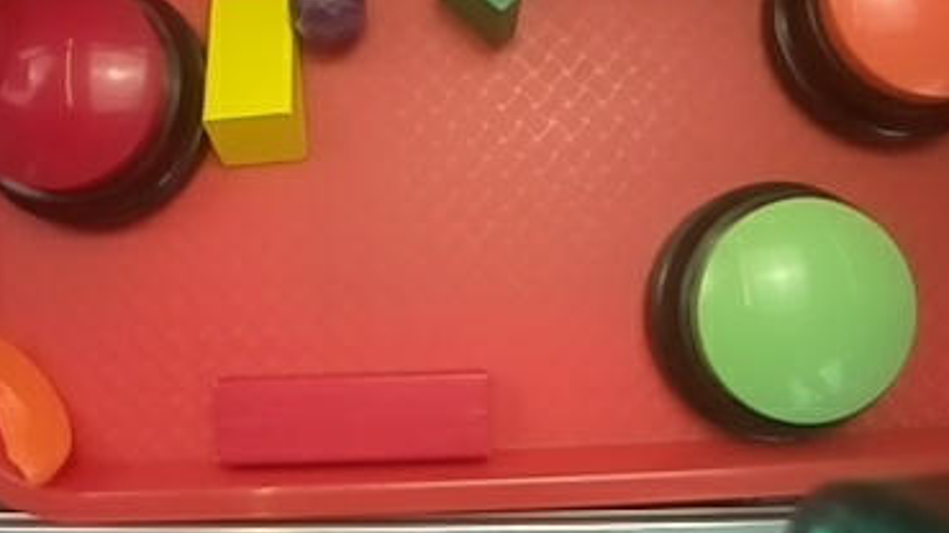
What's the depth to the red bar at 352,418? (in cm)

28.0

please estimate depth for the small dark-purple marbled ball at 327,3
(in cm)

27.5

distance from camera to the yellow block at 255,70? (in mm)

276

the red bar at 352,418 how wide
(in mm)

29

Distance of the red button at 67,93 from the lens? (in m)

0.268

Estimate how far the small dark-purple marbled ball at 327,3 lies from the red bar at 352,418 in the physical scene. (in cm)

13.7

